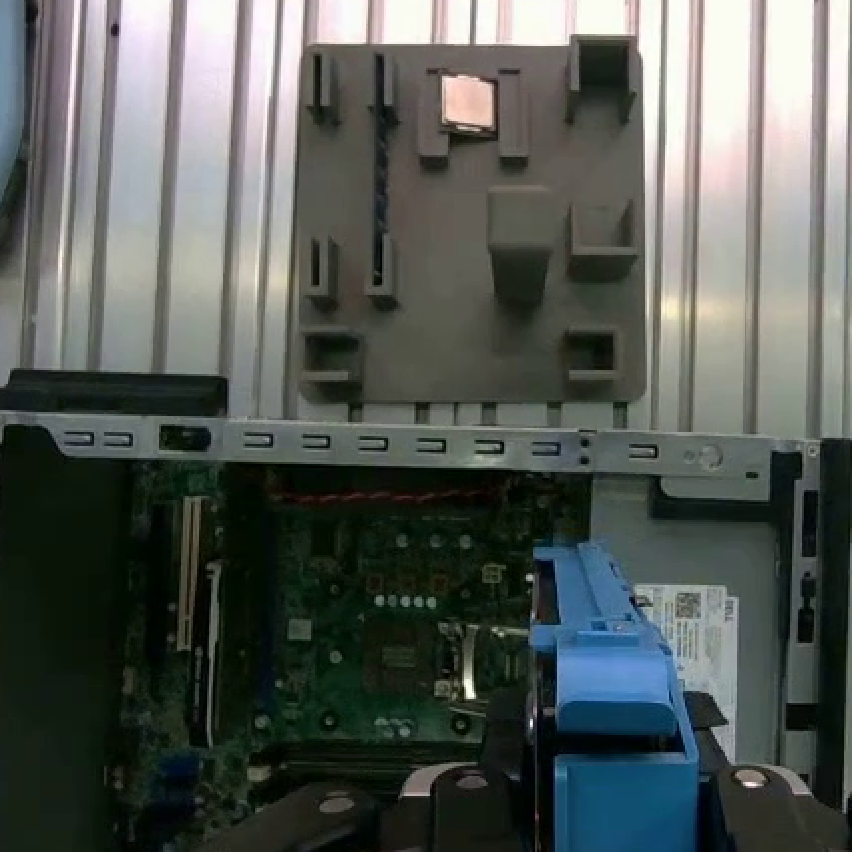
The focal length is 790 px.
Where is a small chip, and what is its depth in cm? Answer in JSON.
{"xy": [466, 98], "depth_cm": 46.8}
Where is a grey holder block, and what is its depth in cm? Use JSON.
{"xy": [524, 221], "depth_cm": 33.5}
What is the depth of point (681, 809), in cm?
11.9
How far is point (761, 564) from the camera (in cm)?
32.0
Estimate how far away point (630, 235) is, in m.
0.447
